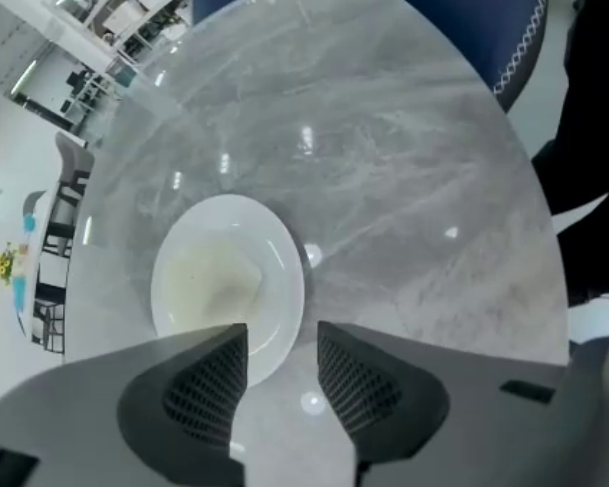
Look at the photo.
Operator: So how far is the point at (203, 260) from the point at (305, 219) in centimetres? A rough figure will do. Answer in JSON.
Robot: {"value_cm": 10}
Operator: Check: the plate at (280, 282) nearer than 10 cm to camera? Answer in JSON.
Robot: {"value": false}
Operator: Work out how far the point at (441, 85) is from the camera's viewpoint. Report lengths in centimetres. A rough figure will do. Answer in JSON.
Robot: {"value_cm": 13}
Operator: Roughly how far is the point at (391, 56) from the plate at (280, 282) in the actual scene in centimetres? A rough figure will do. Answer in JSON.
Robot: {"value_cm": 22}
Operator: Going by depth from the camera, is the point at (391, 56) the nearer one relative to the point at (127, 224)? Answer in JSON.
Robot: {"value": true}
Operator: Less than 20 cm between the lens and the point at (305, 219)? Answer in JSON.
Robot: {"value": true}
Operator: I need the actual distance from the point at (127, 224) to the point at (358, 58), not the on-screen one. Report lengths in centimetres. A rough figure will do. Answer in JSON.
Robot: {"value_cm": 33}
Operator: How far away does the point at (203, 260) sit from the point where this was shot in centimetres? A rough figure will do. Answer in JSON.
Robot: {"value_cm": 17}
